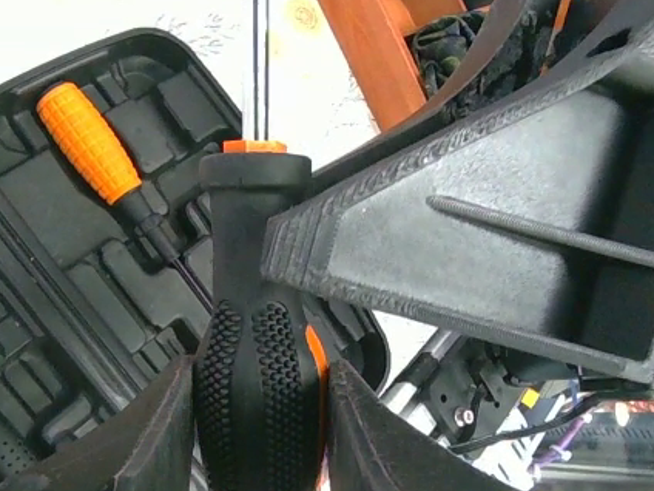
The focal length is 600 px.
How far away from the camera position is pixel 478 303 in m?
0.126

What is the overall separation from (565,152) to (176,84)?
25.8cm

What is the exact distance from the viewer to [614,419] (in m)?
0.529

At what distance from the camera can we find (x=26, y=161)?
0.953ft

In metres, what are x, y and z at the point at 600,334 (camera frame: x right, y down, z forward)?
(0.058, 0.019, 0.131)

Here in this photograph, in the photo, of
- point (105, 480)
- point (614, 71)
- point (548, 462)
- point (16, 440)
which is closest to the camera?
point (105, 480)

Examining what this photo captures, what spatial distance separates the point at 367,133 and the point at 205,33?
0.448 feet

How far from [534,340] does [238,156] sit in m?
0.069

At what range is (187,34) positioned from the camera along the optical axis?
1.255 ft

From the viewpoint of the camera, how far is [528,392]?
1.598 feet

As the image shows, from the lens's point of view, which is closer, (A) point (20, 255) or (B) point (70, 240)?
(A) point (20, 255)

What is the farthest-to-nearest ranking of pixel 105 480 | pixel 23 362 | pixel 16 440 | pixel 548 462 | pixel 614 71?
pixel 548 462 → pixel 23 362 → pixel 16 440 → pixel 614 71 → pixel 105 480

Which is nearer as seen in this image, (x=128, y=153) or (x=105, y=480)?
(x=105, y=480)

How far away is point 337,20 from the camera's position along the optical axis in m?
0.453

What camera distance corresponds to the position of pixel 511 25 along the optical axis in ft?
0.570

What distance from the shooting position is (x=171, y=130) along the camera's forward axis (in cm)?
33.8

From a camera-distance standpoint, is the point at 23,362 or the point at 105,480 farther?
the point at 23,362

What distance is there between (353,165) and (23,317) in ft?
0.615

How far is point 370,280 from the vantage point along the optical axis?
4.61 inches

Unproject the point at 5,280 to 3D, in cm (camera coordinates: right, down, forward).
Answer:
(-14.4, 1.5, 25.6)

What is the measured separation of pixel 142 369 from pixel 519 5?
22.3 centimetres

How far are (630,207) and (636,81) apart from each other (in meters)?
0.026

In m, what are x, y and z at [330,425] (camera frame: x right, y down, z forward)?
(0.001, 0.039, 0.127)
